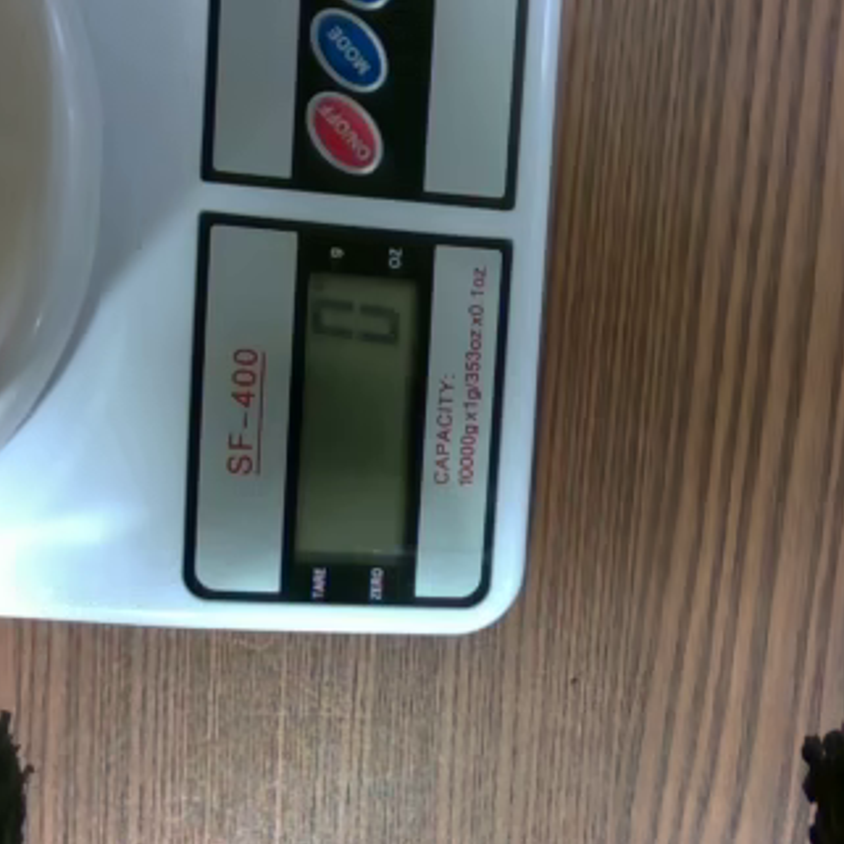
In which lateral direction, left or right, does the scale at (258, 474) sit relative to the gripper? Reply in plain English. With the gripper as reference, the scale at (258, 474) sits to the left.
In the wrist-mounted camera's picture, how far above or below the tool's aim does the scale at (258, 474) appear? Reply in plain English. Seen from the wrist camera, the scale at (258, 474) sits off the gripper axis vertically, at 0.5 cm up.
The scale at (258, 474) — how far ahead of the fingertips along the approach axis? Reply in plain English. Looking down the gripper's axis, the fingertips are behind the scale at (258, 474) by 6.5 cm.
